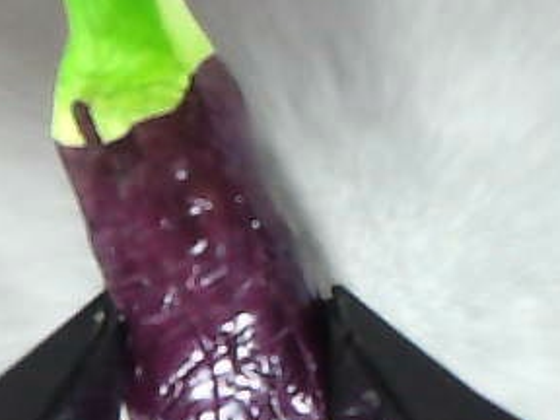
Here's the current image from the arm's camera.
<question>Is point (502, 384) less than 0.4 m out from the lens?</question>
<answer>yes</answer>
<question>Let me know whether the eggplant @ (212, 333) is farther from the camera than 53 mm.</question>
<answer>yes</answer>
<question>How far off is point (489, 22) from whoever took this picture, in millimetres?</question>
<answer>approximately 189 mm</answer>
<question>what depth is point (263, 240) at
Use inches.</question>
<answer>approximately 4.6 in</answer>
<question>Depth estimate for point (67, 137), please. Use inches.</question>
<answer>approximately 4.6 in</answer>
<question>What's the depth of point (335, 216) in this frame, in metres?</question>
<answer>approximately 0.197 m</answer>
